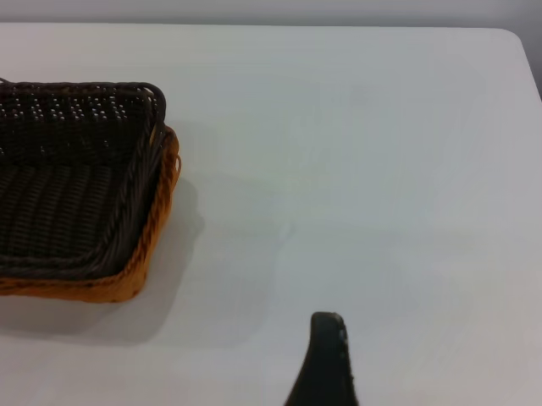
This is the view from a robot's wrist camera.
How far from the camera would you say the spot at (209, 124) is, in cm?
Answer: About 62.5 cm
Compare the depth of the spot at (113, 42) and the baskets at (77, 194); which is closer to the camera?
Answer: The baskets at (77, 194)
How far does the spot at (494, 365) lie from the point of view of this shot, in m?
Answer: About 0.465 m
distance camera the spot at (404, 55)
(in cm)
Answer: About 68.5 cm
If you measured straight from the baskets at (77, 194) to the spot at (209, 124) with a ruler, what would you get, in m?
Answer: About 0.174 m
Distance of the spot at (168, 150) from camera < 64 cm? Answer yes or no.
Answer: Yes
